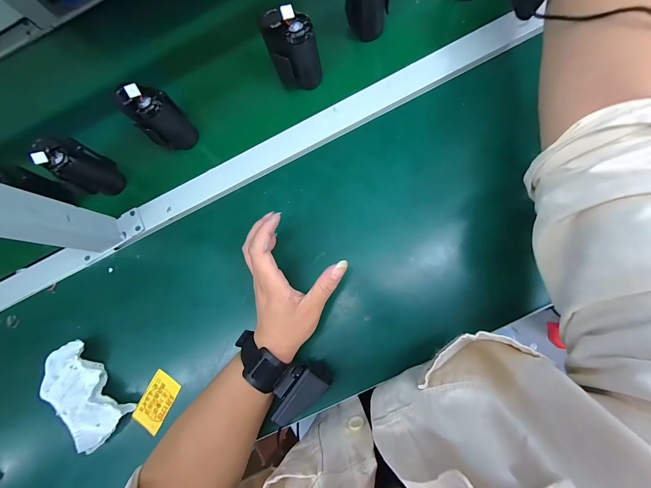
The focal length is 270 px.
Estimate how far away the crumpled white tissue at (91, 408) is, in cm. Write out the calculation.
Endpoints: (47, 356), (111, 434)
Physical size ≈ 12.7 cm
Apparent size = sqrt((111 - 47)^2 + (434 - 356)^2) = 101 px
Depth = focal length * physical size / apparent size = 270 * 12.7 / 101 = 34.0 cm
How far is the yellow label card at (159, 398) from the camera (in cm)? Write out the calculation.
Endpoints: (171, 377), (142, 426)
Physical size ≈ 7.1 cm
Apparent size = sqrt((171 - 142)^2 + (426 - 377)^2) = 57 px
Depth = focal length * physical size / apparent size = 270 * 7.1 / 57 = 33.6 cm
